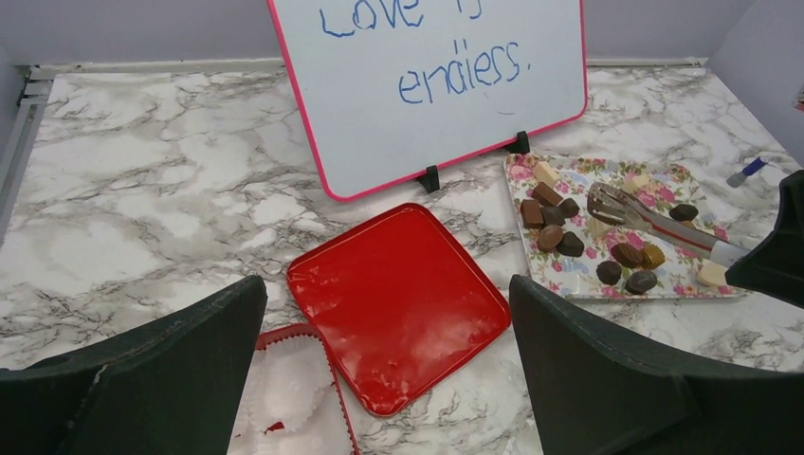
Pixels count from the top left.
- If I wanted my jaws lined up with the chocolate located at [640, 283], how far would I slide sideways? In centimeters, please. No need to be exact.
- Should be 28 cm right.
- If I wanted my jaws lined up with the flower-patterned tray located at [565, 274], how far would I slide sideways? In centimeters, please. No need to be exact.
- Should be 20 cm right.
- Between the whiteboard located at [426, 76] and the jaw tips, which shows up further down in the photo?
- The jaw tips are further down in the photo.
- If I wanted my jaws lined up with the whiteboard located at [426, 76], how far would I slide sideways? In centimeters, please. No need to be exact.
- Should be 3 cm right.
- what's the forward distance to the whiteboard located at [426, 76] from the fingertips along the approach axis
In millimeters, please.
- Around 364 mm forward.
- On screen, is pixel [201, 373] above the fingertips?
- No.
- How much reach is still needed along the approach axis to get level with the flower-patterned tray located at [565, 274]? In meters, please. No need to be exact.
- About 0.19 m, forward only.
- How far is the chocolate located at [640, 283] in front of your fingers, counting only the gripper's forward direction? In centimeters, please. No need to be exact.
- Approximately 17 cm.
